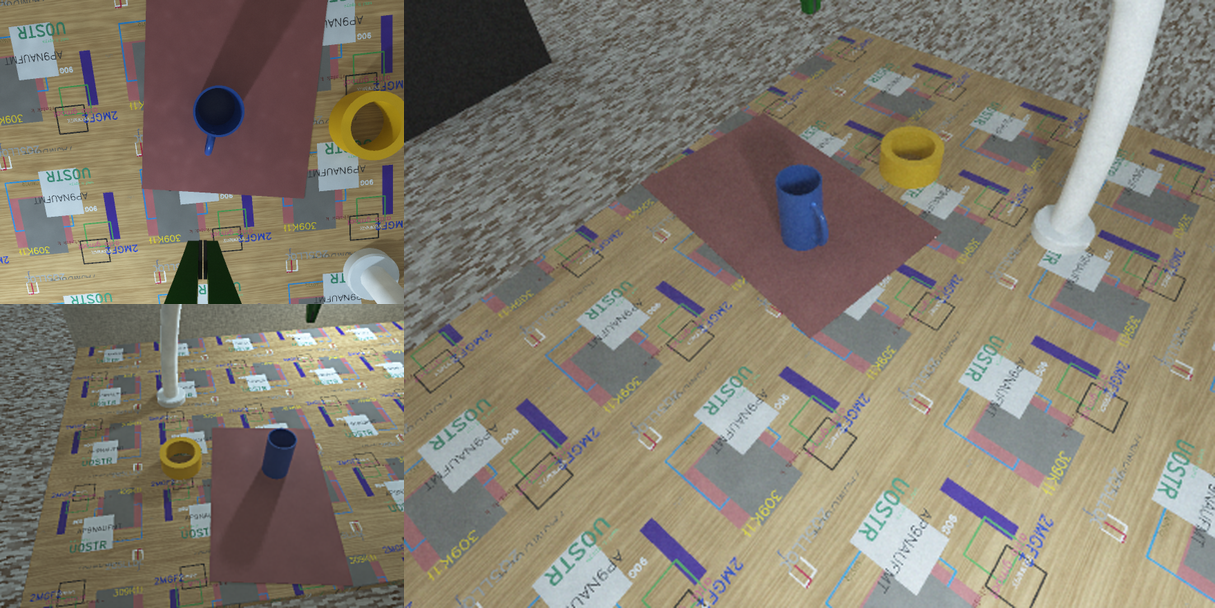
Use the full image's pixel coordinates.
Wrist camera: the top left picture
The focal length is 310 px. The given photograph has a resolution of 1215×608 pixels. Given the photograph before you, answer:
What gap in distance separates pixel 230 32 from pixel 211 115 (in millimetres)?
135

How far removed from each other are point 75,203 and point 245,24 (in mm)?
423

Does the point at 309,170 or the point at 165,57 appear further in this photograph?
the point at 309,170

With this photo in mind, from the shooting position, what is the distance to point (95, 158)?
0.532 meters

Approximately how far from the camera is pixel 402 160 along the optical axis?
523mm

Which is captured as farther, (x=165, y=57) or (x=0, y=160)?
(x=0, y=160)

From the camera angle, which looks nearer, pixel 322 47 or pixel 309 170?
pixel 322 47

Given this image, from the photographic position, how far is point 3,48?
497 millimetres

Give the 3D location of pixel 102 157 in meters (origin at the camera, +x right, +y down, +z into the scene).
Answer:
(-0.174, 0.009, 0.531)

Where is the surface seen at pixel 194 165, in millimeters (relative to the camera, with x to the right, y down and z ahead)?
(-13, 23, 530)

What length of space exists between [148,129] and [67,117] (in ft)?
0.462

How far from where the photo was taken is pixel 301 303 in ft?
1.908

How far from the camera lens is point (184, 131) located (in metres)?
0.518

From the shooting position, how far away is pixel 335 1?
18.64 inches

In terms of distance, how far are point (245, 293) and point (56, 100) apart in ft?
1.587

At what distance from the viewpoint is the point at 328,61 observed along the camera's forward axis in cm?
49.2

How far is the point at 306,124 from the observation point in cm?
51.2
